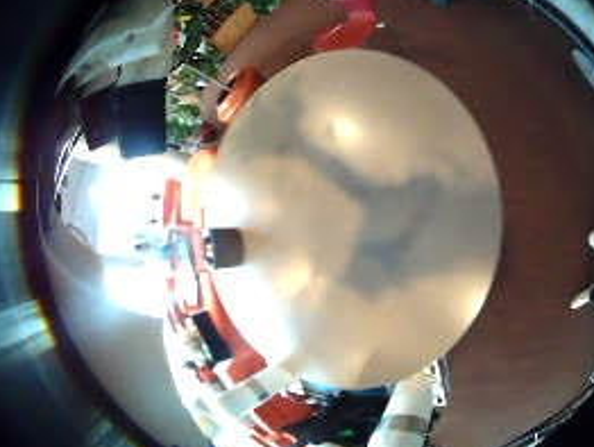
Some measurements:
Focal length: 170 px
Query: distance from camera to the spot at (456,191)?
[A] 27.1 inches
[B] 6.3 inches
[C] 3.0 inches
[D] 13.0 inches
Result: B
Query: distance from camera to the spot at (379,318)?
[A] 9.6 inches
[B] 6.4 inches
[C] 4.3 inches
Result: A
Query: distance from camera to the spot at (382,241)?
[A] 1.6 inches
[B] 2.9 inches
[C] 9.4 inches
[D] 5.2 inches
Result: C
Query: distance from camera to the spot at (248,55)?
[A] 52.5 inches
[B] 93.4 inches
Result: B
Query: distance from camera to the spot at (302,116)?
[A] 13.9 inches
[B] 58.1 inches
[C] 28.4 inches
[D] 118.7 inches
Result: A
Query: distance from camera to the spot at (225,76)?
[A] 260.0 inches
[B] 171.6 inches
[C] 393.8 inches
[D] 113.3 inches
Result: D
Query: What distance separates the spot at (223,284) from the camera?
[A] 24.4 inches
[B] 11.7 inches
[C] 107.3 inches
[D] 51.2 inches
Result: A
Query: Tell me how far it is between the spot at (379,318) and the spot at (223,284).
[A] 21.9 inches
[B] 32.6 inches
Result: A
